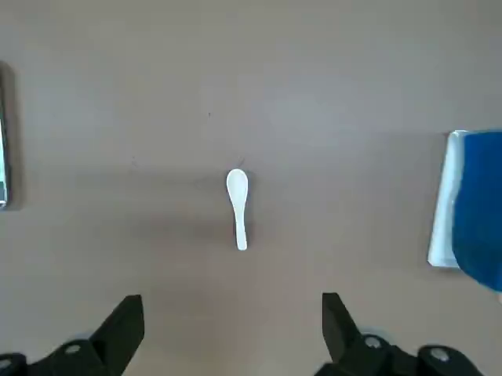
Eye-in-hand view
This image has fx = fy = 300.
am I lined up on the small spoon @ column 236, row 178 to within 1 cm
(yes/no)
=> No
